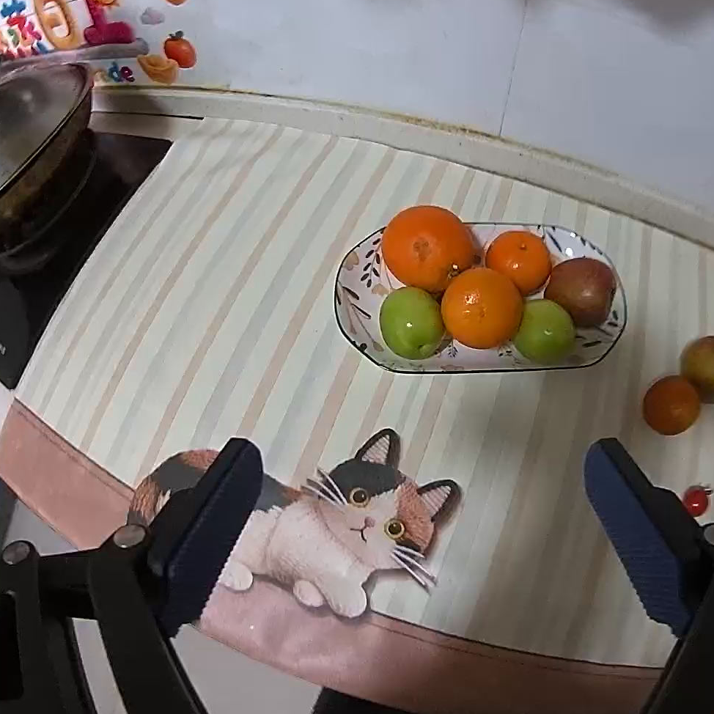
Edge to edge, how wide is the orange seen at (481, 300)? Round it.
Approximately 6 centimeters.
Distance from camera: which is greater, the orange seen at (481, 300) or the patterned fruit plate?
The patterned fruit plate.
